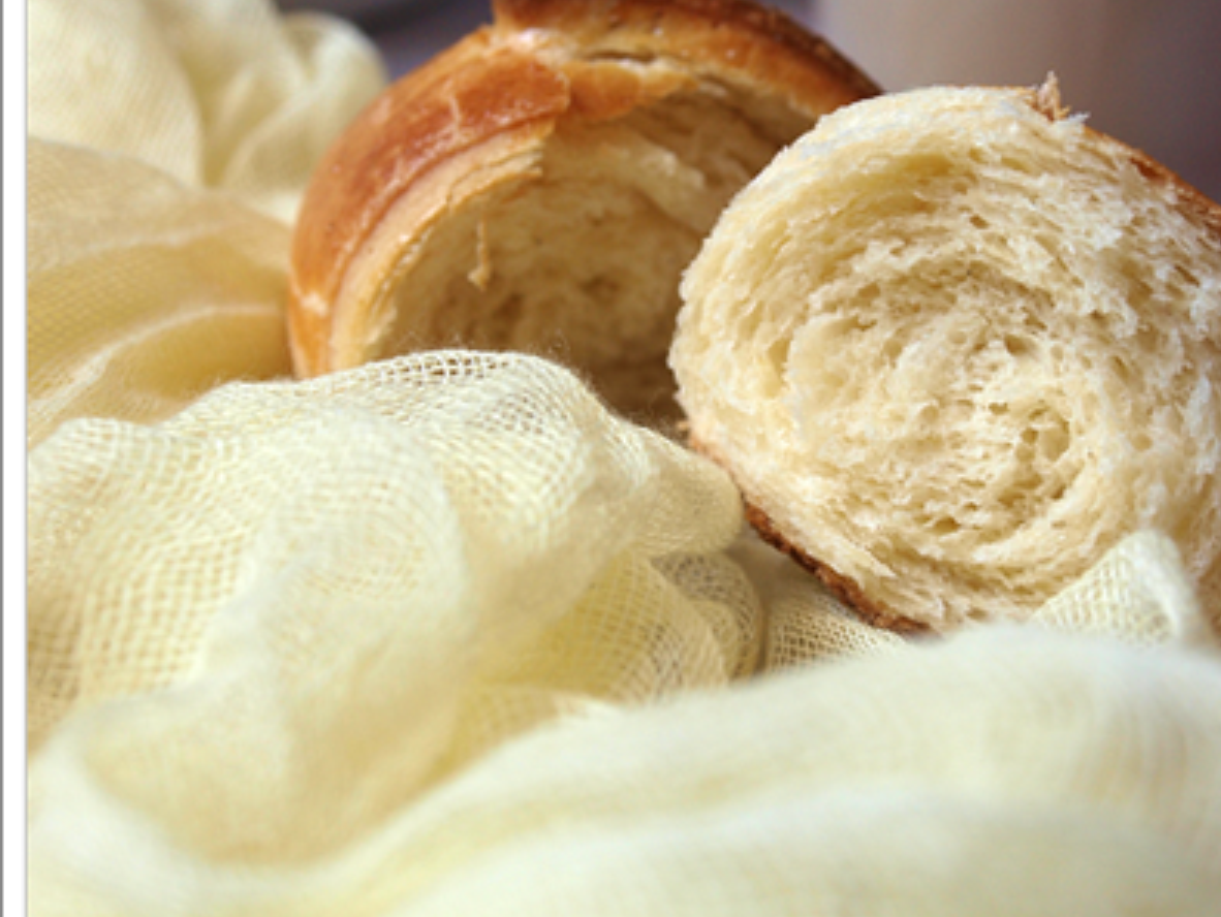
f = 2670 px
<question>From the camera, how far is the pastry piece seen at x=1002, y=367? (Unit: millimetres)</question>
<answer>276 mm.</answer>
<question>Is the croissant in background seen at x=556, y=171 in front of the spot at pixel x=515, y=841, as seen from the camera? Answer yes or no.</question>
<answer>No.</answer>
<question>I want the depth gap: how far behind the spot at pixel x=1194, y=732 is the spot at pixel x=1024, y=51? (Unit: millimetres)</question>
<answer>178 mm.</answer>
<question>distance camera the spot at pixel x=1002, y=38
(Unit: millimetres)</question>
<answer>406 mm.</answer>
<question>What is the true 3D distance from the pastry piece seen at x=1002, y=367 to the croissant in background seen at x=556, y=171? (Unit: millimetres)</question>
<answer>60 mm.</answer>
